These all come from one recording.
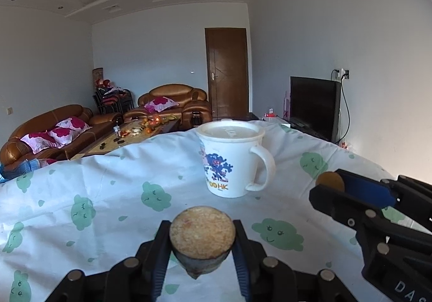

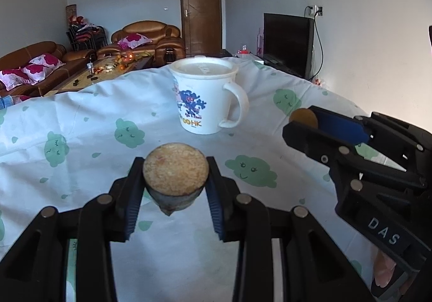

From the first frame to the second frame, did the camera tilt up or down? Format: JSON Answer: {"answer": "down"}
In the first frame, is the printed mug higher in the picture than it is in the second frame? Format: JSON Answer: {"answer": "no"}
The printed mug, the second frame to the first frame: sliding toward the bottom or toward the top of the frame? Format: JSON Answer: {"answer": "toward the bottom"}
